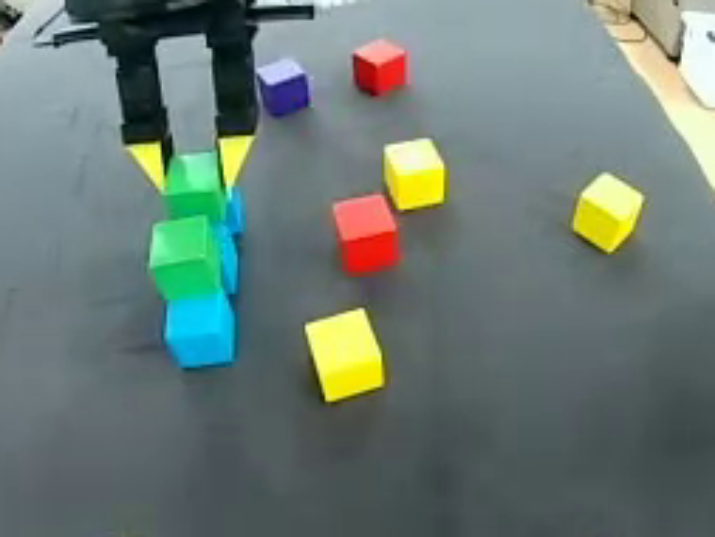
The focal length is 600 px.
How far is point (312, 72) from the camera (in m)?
0.469
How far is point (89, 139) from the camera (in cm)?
44.4
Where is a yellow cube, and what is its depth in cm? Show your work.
Position in the image: (346, 351)
Endpoints: (334, 315), (358, 393)
Size in pixels = √((358 − 334)² + (393 − 315)²) = 82 px
Real size ≈ 4.0 cm
Distance from the camera = focal length × real size / size in pixels = 600 × 4.0 / 82 = 29.3 cm
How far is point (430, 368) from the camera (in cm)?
31.0
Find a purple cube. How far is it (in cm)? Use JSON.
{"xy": [284, 83], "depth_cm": 41.3}
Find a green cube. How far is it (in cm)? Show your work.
Position in the image: (182, 250)
Endpoints: (149, 264), (219, 252)
Size in pixels = √((219 − 149)² + (264 − 252)²) = 71 px
Real size ≈ 3.6 cm
Distance from the camera = focal length × real size / size in pixels = 600 × 3.6 / 71 = 30.4 cm
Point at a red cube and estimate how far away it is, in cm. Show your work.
Position in the image: (365, 221)
Endpoints: (360, 200), (374, 269)
Size in pixels = √((374 − 360)² + (269 − 200)²) = 70 px
Real size ≈ 4.0 cm
Distance from the camera = focal length × real size / size in pixels = 600 × 4.0 / 70 = 34.3 cm
